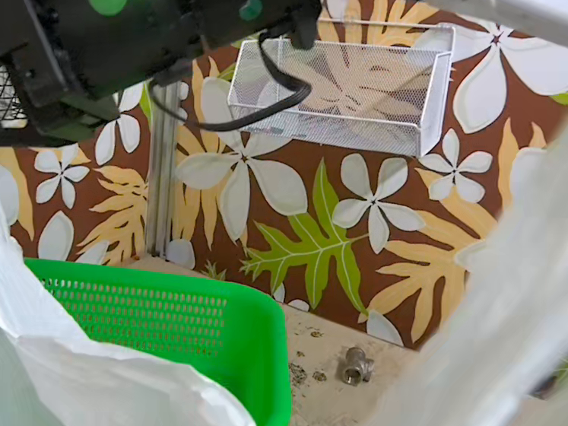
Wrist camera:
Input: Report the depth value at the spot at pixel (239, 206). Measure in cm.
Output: About 89.7 cm.
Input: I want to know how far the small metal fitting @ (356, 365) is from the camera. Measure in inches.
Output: Looks like 25.9 in.
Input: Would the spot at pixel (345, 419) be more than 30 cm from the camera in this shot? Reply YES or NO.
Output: YES
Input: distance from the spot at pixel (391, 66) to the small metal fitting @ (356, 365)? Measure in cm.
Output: That's roughly 39.2 cm.
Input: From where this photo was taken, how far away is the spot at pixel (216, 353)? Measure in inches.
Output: About 24.8 in.
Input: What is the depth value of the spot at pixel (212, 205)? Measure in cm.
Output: I'd say 92.2 cm.
